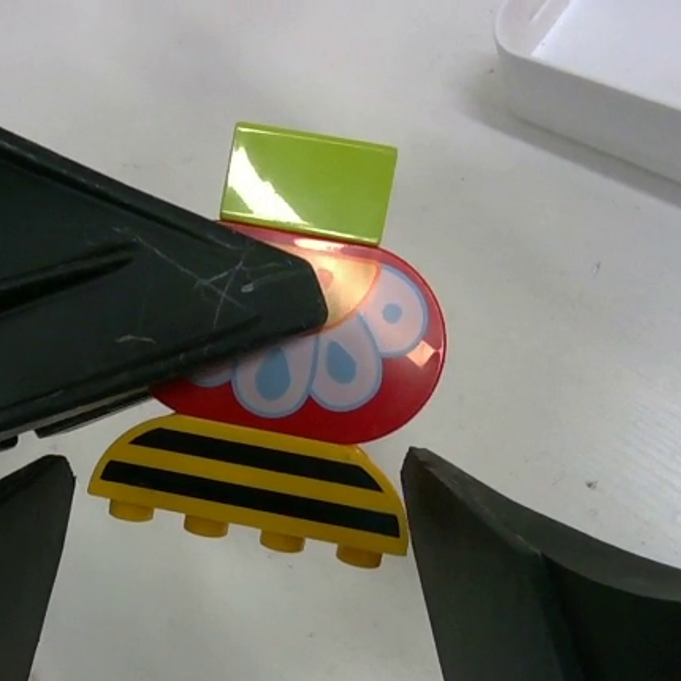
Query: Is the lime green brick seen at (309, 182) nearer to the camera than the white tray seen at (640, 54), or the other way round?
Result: the lime green brick
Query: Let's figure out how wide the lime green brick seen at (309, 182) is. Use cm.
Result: 1.8 centimeters
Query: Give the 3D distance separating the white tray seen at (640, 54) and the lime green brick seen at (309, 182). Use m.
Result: 0.178 meters
